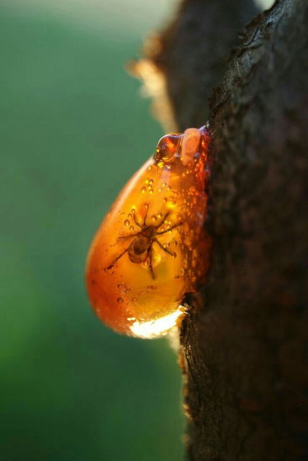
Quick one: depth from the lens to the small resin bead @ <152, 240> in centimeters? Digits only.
8.2
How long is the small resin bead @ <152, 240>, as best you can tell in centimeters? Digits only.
2.4
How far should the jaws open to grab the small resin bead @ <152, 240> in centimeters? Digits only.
1.2
